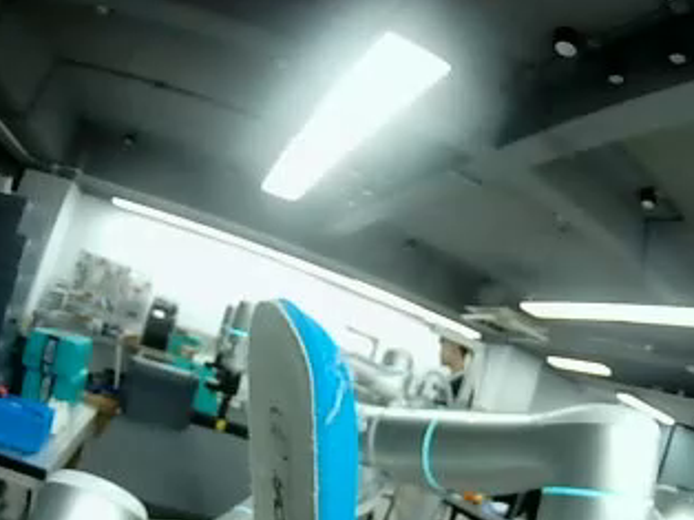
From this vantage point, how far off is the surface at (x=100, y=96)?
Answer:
4.655 metres.
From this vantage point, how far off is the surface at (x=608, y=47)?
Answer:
2.160 metres.
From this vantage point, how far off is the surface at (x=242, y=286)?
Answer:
6.580 metres.
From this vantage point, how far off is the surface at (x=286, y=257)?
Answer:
6.661 metres.
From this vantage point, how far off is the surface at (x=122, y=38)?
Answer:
3.470 metres.
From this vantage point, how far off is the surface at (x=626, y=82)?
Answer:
2.014 metres.
